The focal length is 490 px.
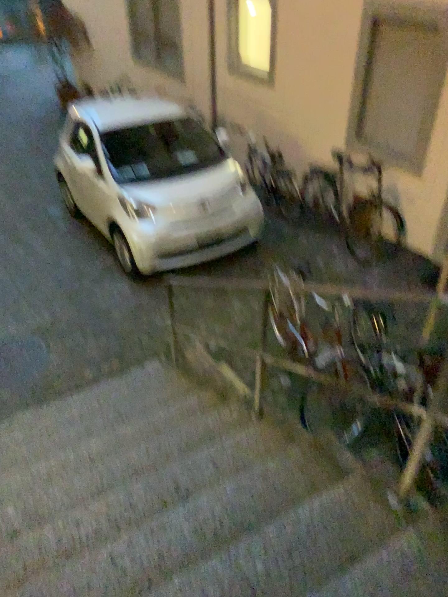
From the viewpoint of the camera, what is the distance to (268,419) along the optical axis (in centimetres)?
369

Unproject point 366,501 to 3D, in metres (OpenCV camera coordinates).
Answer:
(0.53, 0.78, 1.83)

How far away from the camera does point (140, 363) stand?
174 inches

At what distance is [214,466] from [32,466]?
1246 mm

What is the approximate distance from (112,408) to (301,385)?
152 cm

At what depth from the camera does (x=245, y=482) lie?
2.18 meters

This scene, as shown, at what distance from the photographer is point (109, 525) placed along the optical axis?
85.6 inches

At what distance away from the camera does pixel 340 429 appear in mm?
3637

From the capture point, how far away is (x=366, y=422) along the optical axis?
3.67 m

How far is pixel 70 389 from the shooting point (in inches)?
166

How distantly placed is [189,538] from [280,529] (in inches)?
14.9

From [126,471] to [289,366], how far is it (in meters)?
2.00

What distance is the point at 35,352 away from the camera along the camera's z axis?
466cm

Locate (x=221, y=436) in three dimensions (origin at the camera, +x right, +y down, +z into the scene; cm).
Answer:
(-1, 81, 275)

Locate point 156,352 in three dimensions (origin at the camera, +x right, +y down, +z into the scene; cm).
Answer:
(-62, 56, 455)

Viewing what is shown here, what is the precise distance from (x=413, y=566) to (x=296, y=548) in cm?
38

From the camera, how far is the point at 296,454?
2395 millimetres
